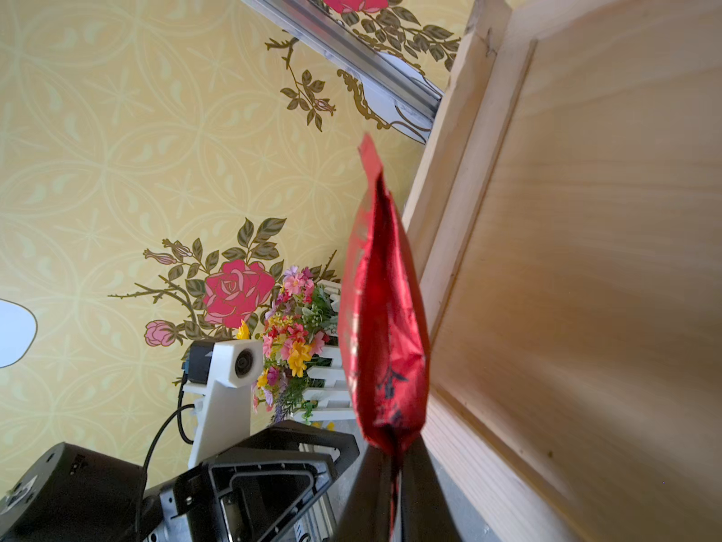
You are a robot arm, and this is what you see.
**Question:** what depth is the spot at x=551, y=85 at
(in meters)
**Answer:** Roughly 0.113 meters

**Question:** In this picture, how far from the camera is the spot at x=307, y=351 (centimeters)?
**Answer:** Roughly 44.3 centimeters

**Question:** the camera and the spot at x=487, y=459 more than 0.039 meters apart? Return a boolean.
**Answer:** True

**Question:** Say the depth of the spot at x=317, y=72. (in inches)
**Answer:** Roughly 20.8 inches

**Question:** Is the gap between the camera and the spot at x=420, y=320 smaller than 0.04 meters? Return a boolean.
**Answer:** False

